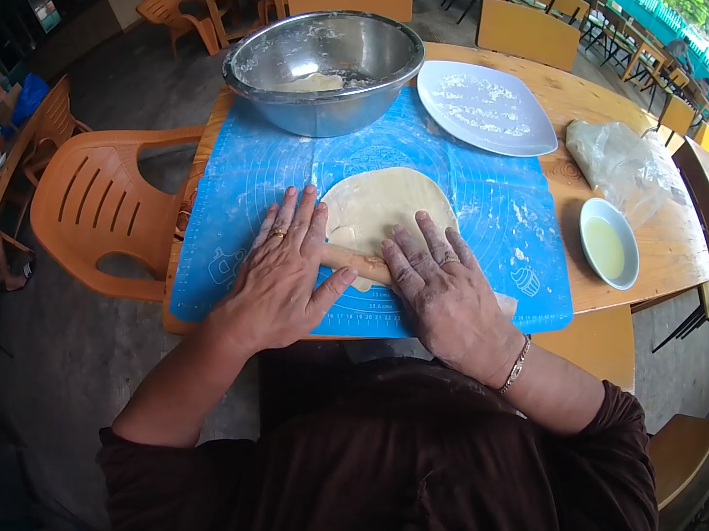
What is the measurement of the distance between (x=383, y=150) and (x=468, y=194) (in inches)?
4.97

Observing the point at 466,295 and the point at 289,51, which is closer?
the point at 466,295

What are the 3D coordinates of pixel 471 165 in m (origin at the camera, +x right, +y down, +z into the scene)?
(0.160, -0.137, 0.366)

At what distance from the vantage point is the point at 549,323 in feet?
0.97

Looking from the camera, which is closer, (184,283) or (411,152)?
(184,283)

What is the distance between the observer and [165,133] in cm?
73.1

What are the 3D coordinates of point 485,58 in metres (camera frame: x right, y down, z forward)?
(0.285, -0.442, 0.473)

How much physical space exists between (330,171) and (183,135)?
68.3 centimetres

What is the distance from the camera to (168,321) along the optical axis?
29.6 cm

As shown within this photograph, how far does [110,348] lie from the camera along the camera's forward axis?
0.86m

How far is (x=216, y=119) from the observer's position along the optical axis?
1.334 feet

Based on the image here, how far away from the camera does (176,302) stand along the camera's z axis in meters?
0.31

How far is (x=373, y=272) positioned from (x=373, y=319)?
4.9cm

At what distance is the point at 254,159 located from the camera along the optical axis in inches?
14.61

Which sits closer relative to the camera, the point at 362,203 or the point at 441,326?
the point at 441,326

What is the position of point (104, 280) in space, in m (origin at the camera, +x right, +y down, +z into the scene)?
(-0.640, 0.039, 0.556)

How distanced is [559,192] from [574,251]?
0.309 feet

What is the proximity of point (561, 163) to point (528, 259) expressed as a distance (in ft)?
0.67

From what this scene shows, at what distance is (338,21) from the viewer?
0.37m

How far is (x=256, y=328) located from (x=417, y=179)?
0.845ft

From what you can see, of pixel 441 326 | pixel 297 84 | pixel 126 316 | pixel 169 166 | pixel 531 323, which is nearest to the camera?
pixel 441 326

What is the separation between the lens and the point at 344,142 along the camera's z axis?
0.38m

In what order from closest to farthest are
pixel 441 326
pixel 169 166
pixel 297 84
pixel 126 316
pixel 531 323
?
1. pixel 441 326
2. pixel 531 323
3. pixel 297 84
4. pixel 126 316
5. pixel 169 166
